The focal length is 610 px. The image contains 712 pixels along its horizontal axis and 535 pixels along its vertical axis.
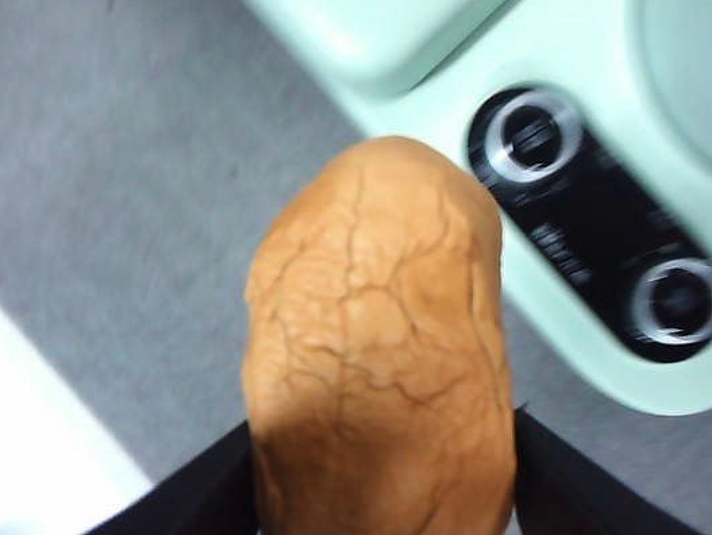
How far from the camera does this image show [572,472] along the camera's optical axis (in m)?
0.09

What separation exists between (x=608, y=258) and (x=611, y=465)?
0.12 m

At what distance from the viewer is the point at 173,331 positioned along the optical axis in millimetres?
332

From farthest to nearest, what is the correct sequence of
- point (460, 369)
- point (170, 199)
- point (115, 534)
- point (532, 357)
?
1. point (170, 199)
2. point (532, 357)
3. point (460, 369)
4. point (115, 534)

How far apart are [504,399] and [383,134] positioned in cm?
17.9

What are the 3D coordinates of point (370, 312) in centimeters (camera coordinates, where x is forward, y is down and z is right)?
(10.0, 0.7, 0.2)

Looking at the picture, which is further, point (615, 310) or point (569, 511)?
point (615, 310)

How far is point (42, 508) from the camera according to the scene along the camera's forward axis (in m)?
0.34

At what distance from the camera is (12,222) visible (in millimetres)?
346

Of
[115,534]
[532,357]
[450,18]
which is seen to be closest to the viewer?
[115,534]

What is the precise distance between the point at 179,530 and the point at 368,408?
0.108ft

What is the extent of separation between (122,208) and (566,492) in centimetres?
30.2

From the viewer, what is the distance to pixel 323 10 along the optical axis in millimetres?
234

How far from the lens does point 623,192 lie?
0.25m

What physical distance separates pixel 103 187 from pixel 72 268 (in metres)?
0.05

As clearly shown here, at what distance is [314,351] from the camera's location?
10.1 centimetres

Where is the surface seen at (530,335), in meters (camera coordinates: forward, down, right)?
(0.306, 0.035, 0.089)

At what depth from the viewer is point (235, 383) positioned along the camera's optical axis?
1.071 ft

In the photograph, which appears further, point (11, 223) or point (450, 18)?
point (11, 223)

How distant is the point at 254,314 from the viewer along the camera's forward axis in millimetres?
108

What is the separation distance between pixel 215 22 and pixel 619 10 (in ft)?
0.66

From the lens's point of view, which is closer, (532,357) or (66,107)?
(532,357)

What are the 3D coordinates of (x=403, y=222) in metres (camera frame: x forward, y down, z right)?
(0.104, -0.008, 0.008)
